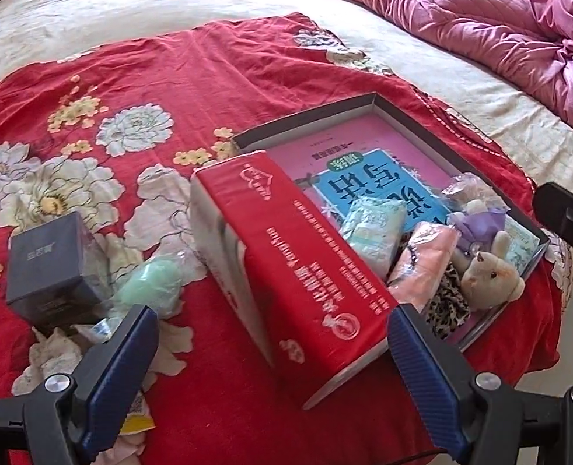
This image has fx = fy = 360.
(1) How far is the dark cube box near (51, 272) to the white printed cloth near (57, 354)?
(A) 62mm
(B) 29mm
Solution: A
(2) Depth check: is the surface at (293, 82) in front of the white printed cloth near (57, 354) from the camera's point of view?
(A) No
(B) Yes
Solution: A
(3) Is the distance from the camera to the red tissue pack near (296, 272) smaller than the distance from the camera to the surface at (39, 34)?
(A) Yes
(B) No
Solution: A
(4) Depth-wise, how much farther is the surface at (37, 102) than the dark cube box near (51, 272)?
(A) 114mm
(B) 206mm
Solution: B
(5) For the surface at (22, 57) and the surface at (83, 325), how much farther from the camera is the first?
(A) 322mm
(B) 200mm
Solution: A
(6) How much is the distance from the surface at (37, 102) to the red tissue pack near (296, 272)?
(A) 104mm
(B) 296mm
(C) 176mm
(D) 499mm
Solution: D
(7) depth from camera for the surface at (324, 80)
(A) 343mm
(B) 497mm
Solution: B
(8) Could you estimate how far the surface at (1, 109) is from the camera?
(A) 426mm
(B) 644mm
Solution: A
